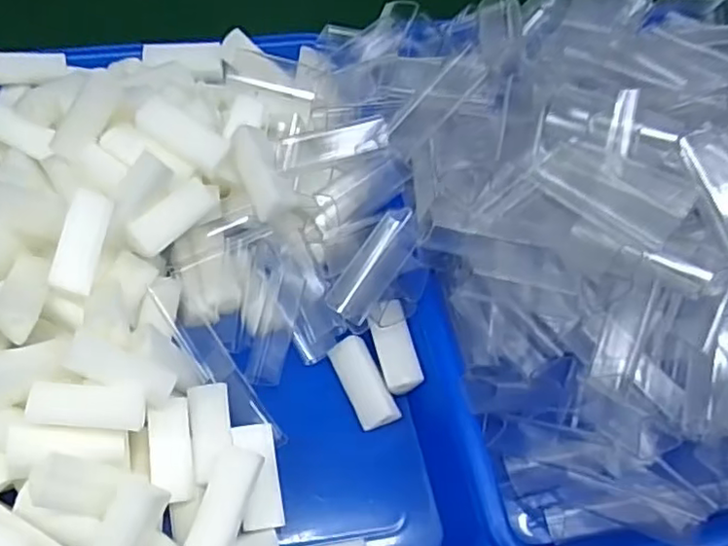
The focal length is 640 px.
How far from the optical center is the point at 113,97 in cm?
30.9

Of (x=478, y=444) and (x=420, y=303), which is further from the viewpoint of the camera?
(x=420, y=303)

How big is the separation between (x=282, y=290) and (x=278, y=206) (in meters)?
0.041

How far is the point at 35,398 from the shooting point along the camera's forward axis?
236 mm

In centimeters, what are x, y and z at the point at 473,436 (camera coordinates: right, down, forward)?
(4.9, 7.4, 28.8)

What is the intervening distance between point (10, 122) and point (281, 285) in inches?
6.50

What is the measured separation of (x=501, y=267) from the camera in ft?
1.066

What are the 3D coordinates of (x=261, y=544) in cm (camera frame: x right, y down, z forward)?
(-4.3, 11.6, 25.8)

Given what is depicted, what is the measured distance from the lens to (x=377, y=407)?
0.307 metres

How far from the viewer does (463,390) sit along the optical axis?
0.976ft

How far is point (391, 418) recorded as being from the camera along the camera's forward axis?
0.308 m

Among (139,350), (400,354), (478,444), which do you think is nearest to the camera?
(139,350)

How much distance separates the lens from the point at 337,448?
0.303 metres

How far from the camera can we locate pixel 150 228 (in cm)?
29.5

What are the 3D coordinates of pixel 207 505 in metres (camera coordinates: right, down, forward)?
(-0.063, 0.095, 0.246)

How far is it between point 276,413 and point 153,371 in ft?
0.230

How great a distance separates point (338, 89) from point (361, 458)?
211 millimetres

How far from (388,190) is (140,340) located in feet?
0.503

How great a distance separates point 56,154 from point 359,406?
19.7 cm

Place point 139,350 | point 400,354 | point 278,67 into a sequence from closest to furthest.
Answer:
point 139,350 → point 400,354 → point 278,67

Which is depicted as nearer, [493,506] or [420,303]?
[493,506]

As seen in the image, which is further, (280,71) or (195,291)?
(280,71)

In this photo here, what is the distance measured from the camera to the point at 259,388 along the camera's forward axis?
0.996ft
